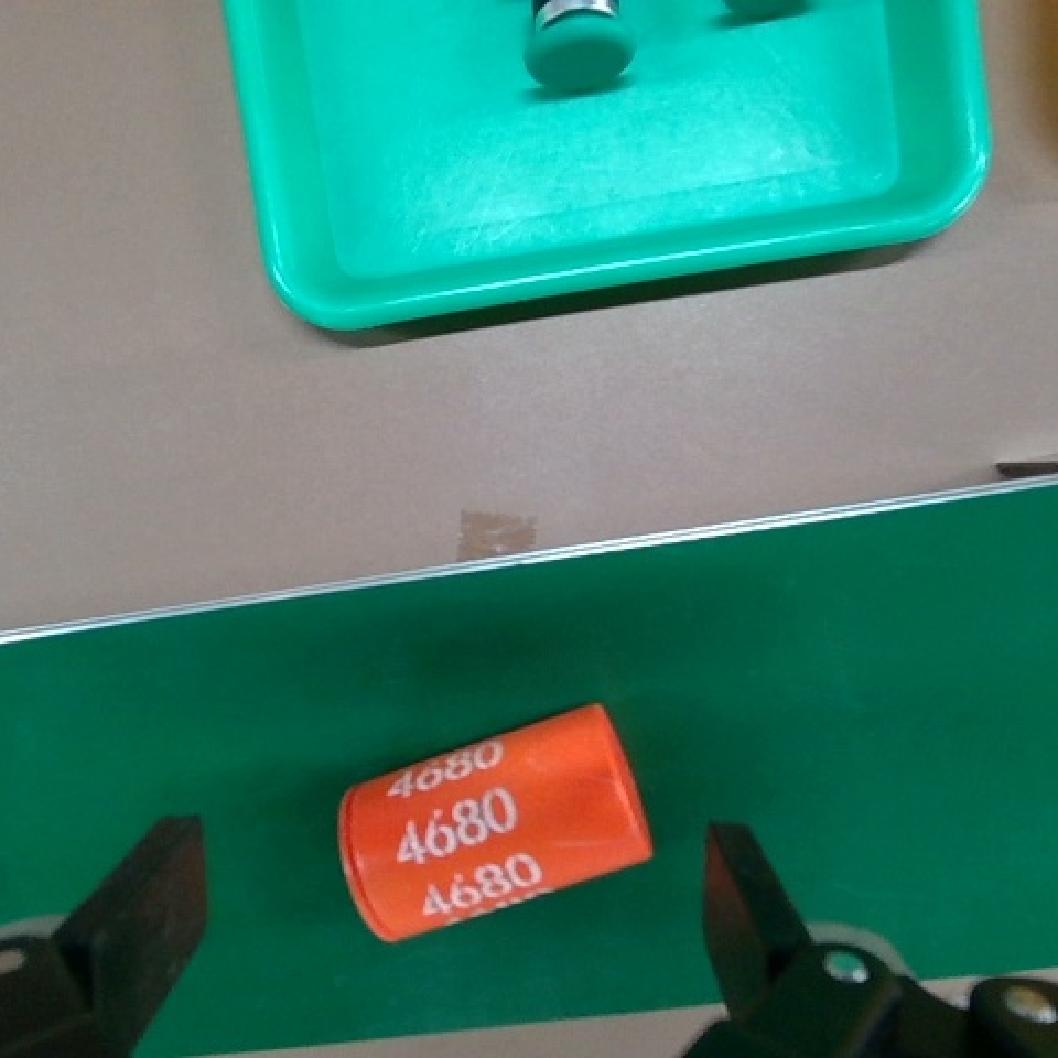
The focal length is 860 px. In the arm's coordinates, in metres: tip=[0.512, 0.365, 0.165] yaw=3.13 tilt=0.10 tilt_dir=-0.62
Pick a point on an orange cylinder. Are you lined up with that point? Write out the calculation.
Orange cylinder: at (525, 814)
Going straight down, the gripper lands at: (509, 705)
Offset right in the image ≈ 0.007 m
Offset up in the image ≈ -0.019 m
Image right, in the arm's axes = (cos(yaw), sin(yaw)) = (cos(3.13), sin(3.13)) = (-1.000, 0.012)
Image up, in the arm's axes = (-sin(yaw), cos(yaw)) = (-0.012, -1.000)
Move = offset right · image right + offset up · image up = 0.007 · (-1.000, 0.012) + (-0.019) · (-0.012, -1.000) = (-0.007, 0.019) m
Target = tip + move = (0.512, 0.365) + (-0.007, 0.019) = (0.505, 0.384) m
Distance to move = √((-0.007)² + 0.019²) = 0.02025 m
Lined up (within 0.02 m)? 0.02025 ≥ 0.02, so no
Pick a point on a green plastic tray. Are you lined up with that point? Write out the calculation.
Green plastic tray: at (428, 186)
Going straight down, the gripper lands at: (509, 705)
Offset right in the image ≈ -0.033 m
Offset up in the image ≈ 0.182 m
Image right, in the arm's axes = (cos(yaw), sin(yaw)) = (cos(3.13), sin(3.13)) = (-1.000, 0.012)
Image up, in the arm's axes = (-sin(yaw), cos(yaw)) = (-0.012, -1.000)
Move = offset right · image right + offset up · image up = -0.033 · (-1.000, 0.012) + 0.182 · (-0.012, -1.000) = (0.031, -0.182) m
Target = tip + move = (0.512, 0.365) + (0.031, -0.182) = (0.543, 0.183) m
Distance to move = √(0.031² + (-0.182)²) = 0.185 m
Lined up (within 0.02 m)? 0.185 ≥ 0.02, so no
